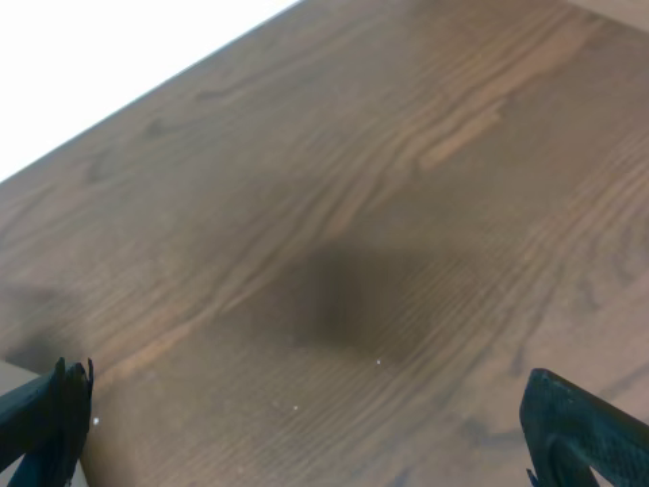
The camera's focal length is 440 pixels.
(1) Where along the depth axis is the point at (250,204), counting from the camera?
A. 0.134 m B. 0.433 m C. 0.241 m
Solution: B
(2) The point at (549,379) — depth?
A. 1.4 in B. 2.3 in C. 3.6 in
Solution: C
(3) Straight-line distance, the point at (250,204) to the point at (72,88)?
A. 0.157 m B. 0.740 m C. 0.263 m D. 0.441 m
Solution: C
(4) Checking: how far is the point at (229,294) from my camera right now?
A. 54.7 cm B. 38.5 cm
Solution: B
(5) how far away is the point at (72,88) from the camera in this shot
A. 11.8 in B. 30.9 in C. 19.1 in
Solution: C
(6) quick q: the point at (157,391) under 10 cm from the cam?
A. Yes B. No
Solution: B
